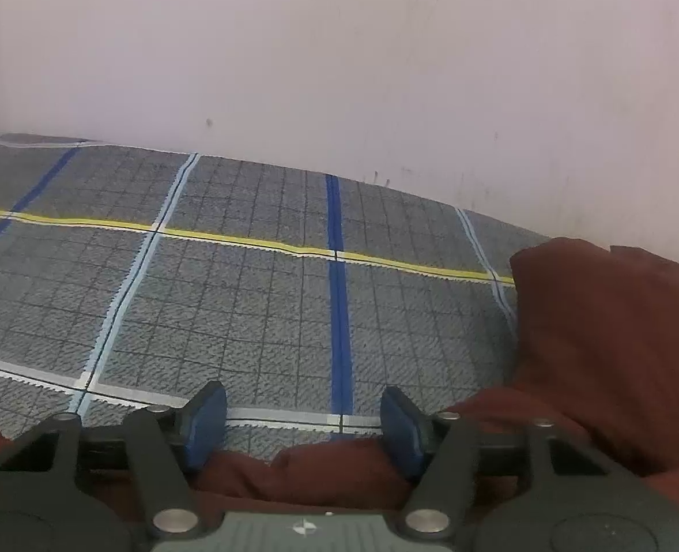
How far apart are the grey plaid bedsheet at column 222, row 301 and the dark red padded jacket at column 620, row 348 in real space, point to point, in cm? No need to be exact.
Looks like 19 cm.

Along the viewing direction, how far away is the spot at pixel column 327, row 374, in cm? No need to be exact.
Roughly 19 cm from the viewpoint.

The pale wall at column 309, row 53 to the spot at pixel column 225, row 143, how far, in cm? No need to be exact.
They're about 10 cm apart.

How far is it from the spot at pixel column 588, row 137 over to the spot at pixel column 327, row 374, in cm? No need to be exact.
About 31 cm.

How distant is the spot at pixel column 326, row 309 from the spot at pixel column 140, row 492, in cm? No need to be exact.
roughly 16 cm

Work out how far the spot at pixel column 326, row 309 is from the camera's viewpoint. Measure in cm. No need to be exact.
Roughly 22 cm from the viewpoint.

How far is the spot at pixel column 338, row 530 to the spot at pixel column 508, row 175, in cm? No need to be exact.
34 cm or so.

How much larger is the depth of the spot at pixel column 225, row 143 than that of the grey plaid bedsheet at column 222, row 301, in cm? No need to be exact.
It's 13 cm farther away.

